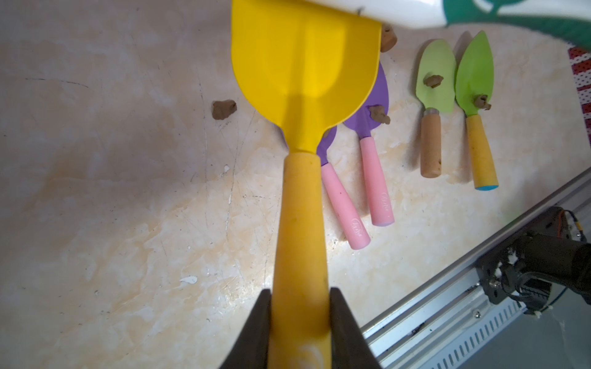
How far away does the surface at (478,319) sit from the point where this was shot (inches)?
Close to 13 in.
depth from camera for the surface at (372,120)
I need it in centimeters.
Approximately 27 cm.
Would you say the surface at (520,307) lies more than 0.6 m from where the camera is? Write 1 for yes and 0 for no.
0
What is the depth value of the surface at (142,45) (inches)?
8 in from the camera.
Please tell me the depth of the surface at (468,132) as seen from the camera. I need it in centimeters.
31 cm, roughly.
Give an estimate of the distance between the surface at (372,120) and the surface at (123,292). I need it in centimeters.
About 34 cm.
